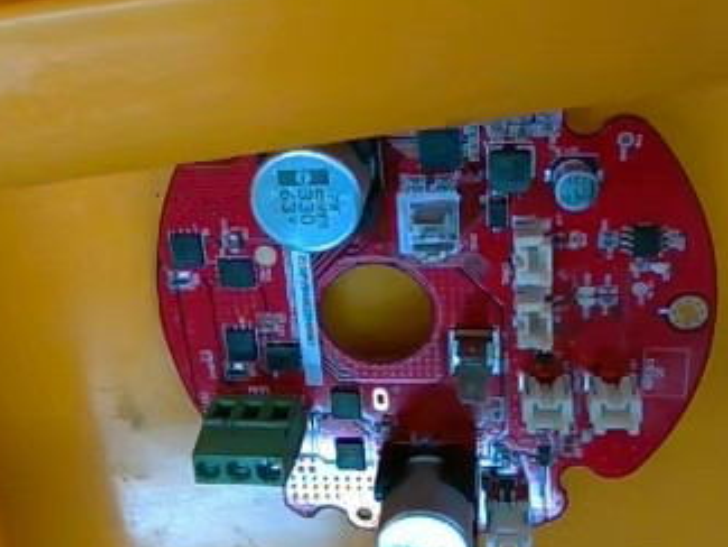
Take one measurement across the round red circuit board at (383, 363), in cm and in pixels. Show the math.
True size ≈ 9.0 cm
Edges: (189, 392), (714, 316)
Apparent size = √((714 − 189)² + (392 − 316)²) = 530 px
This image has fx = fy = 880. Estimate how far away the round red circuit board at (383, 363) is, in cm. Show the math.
Distance from the camera = focal length × true size / apparent size = 880 × 9.0 / 530 = 14.9 cm
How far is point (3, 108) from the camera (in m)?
0.072
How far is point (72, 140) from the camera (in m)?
0.074
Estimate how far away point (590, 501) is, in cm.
17.3
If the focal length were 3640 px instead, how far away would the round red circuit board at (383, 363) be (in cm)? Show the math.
Distance from the camera = focal length × true size / apparent size = 3640 × 9.0 / 530 = 61.8 cm
